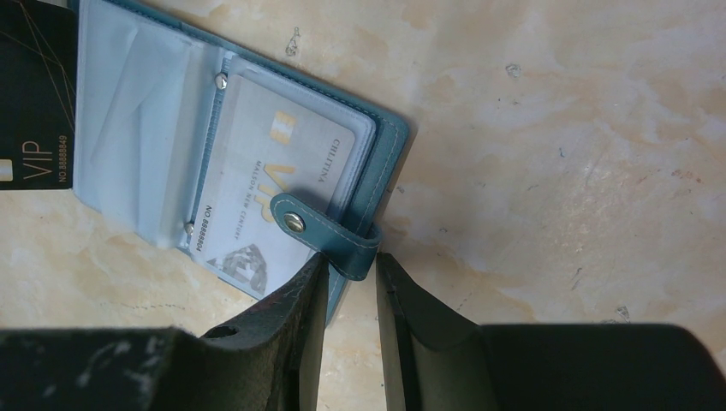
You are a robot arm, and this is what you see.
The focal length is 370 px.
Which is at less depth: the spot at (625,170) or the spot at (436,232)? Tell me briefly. the spot at (625,170)
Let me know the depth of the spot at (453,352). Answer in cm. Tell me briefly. It's 4.3 centimeters away.
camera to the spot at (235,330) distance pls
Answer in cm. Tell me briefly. That's 7.2 centimeters.
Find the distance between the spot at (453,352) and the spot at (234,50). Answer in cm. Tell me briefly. The distance is about 13.9 centimeters.
